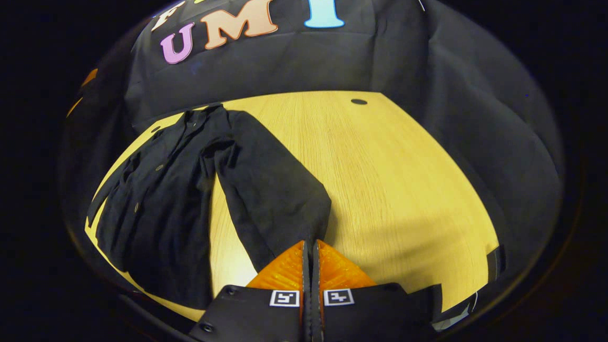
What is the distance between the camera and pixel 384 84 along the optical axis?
643 millimetres

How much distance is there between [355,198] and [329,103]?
428 millimetres

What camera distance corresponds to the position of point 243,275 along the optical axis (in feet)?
0.550

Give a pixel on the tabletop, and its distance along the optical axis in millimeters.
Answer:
(394, 180), 270 millimeters

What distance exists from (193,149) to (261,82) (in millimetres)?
540

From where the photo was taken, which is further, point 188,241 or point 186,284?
point 188,241

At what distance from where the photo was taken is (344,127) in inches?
16.06

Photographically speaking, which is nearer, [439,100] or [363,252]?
[363,252]

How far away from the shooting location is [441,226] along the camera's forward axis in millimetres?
193

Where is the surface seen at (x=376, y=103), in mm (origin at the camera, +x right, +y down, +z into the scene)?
(256, -281, 544)

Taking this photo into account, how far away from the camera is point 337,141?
0.361 m

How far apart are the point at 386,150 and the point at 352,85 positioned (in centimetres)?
51.6

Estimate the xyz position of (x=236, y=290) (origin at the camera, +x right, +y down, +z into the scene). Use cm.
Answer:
(-3.6, 7.0, 6.4)

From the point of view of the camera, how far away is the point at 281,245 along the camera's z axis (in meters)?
0.188

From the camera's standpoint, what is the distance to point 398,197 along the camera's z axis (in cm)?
24.4

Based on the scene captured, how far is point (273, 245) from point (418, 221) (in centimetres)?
21.0

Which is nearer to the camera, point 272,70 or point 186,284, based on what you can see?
point 186,284

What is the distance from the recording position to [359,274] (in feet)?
0.283
